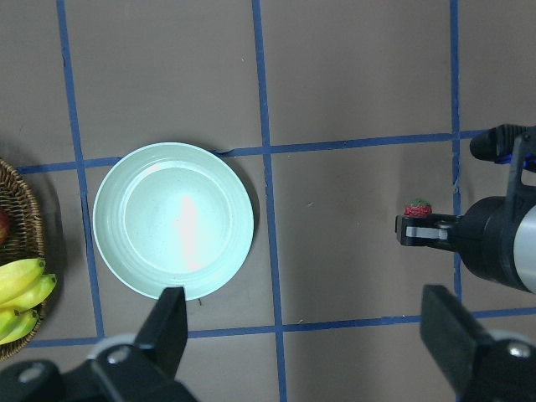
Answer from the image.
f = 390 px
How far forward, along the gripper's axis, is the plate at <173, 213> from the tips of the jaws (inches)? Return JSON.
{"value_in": 13.1}
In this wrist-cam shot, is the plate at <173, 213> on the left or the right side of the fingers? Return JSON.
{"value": "left"}
